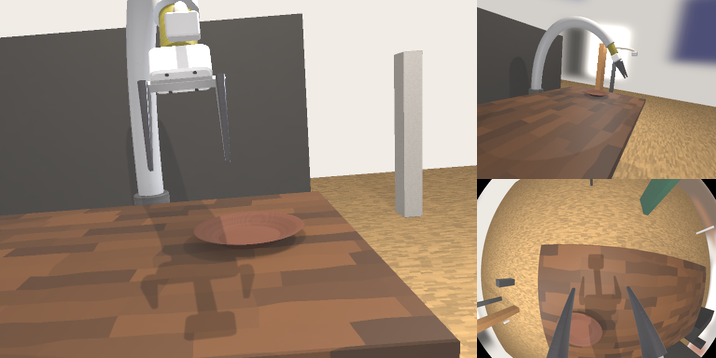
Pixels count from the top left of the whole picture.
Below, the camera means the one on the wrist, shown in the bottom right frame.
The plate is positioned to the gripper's left.
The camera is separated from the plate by 28.5cm.
